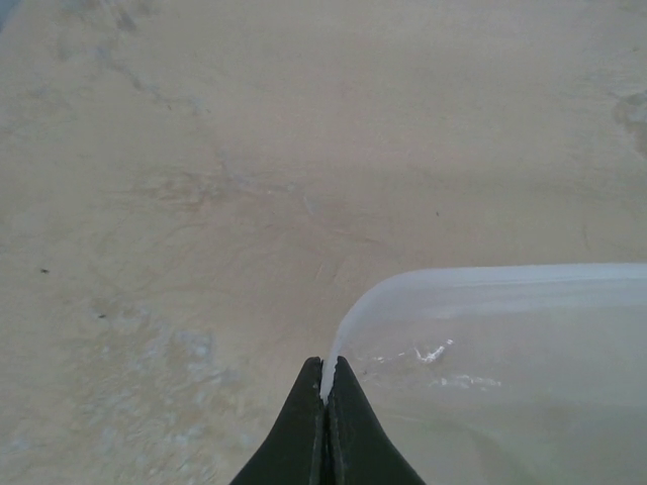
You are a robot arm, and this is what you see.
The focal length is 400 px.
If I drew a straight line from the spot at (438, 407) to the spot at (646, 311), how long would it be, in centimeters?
12.5 cm

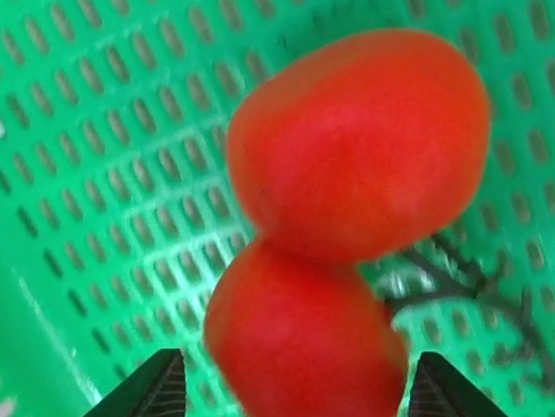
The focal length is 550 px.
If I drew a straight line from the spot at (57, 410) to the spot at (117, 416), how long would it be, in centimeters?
7.9 cm

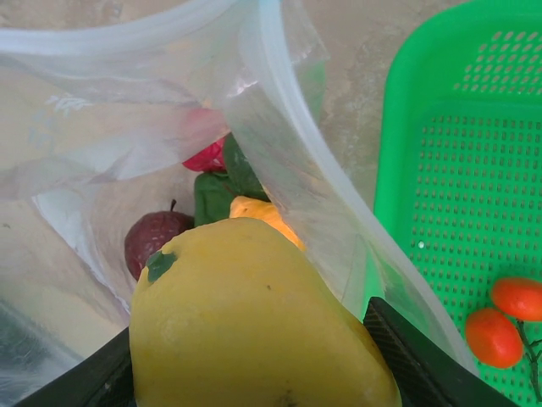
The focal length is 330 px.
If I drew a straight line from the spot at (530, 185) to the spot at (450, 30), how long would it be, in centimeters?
15.9 cm

